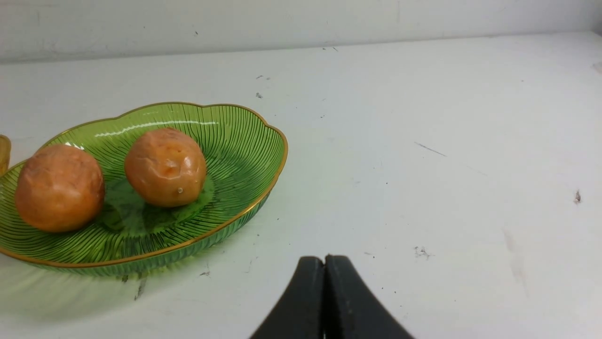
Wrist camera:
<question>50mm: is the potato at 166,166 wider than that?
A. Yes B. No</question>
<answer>A</answer>
